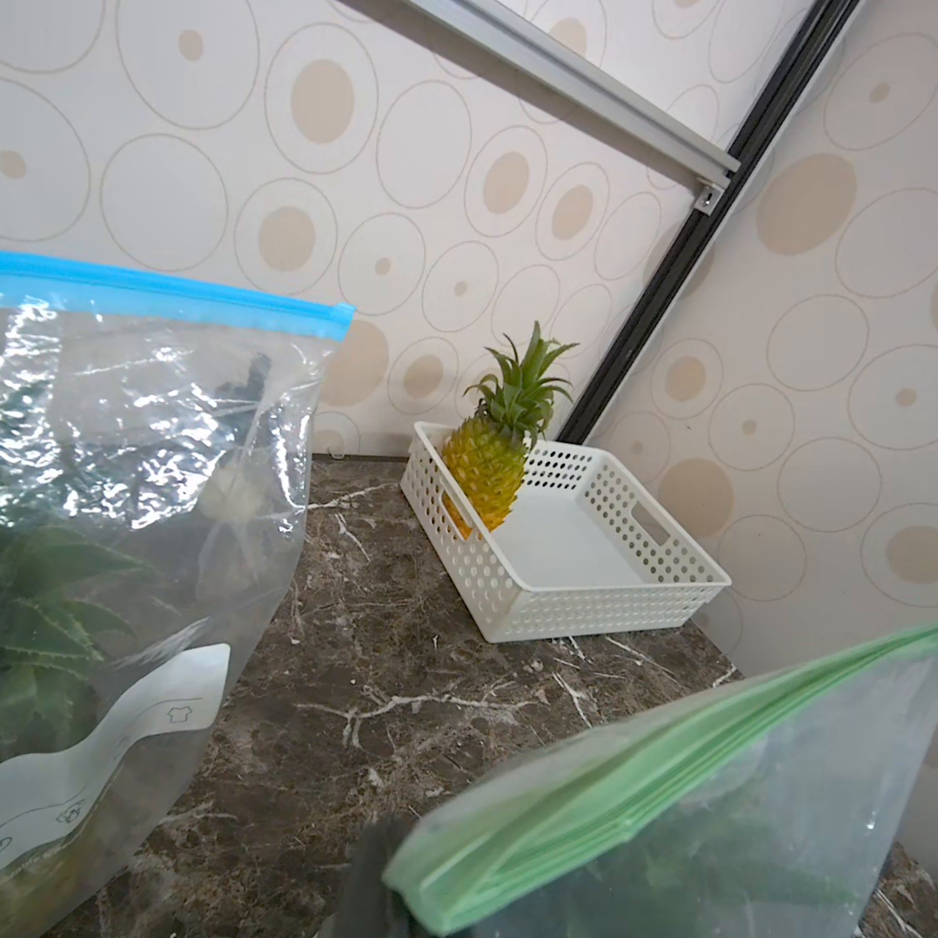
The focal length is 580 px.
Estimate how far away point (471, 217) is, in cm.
64.7
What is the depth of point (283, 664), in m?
0.46
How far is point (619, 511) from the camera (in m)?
0.81
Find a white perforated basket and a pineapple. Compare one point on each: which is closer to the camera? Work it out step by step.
White perforated basket: pixel (589, 563), depth ≈ 75.0 cm
Pineapple: pixel (490, 444), depth ≈ 61.6 cm
Depths: 61.6 < 75.0
Answer: pineapple
